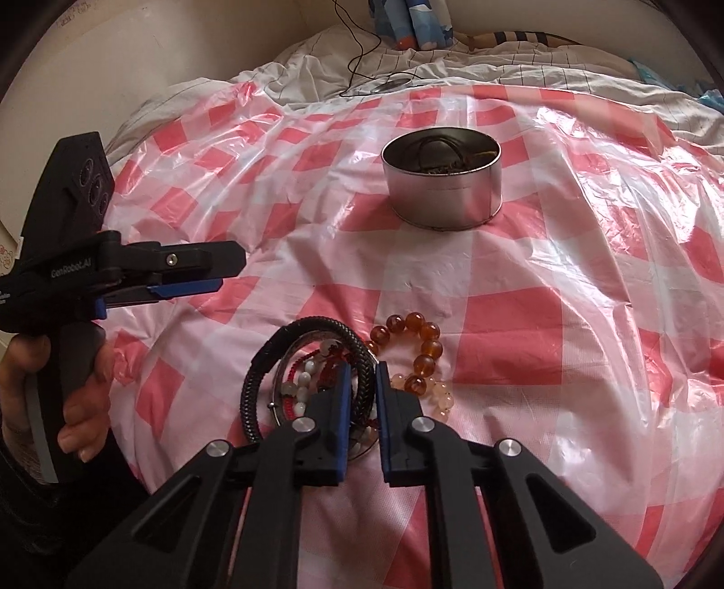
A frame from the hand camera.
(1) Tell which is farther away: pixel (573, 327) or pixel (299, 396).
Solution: pixel (299, 396)
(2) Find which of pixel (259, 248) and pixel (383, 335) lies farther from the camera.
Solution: pixel (259, 248)
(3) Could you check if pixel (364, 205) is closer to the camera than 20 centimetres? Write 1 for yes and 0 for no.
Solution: 0
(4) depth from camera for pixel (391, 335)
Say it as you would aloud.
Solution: seventeen centimetres
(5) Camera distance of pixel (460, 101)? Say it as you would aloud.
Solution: thirty-three centimetres
